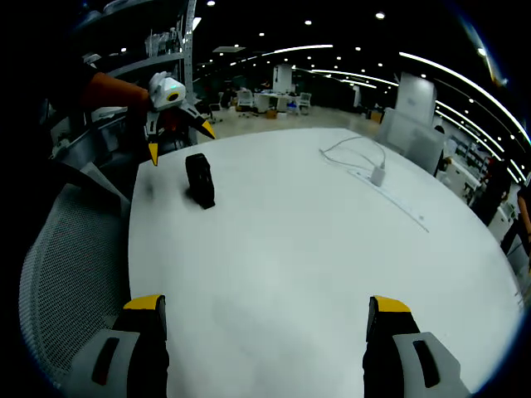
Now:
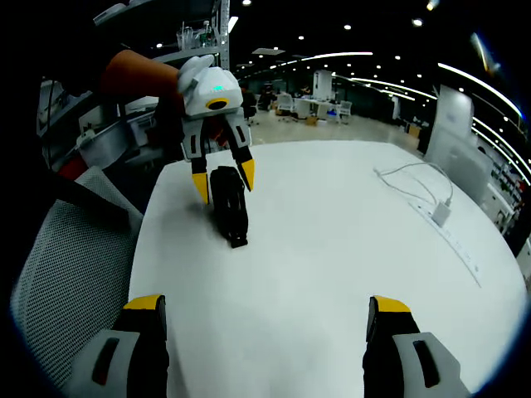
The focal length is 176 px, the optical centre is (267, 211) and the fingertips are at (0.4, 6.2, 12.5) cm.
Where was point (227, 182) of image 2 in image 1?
[198, 164]
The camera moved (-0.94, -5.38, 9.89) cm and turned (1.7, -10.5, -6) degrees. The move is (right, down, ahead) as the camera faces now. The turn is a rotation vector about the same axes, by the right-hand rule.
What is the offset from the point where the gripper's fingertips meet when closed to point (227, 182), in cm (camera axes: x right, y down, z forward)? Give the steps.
Same point in image 1: (198, 164)
Lens distortion: too large to triangulate
Estimated depth ≈ 22.3 cm
Right of the camera ≈ -5.2 cm
Down from the camera ≈ -3.8 cm
From the fingertips = (right, down, depth) − fingertips = (-5.2, -3.8, 22.3) − (0.4, 6.2, 12.5) = (-5.6, -10.0, 9.8) cm
Between the fingers? no
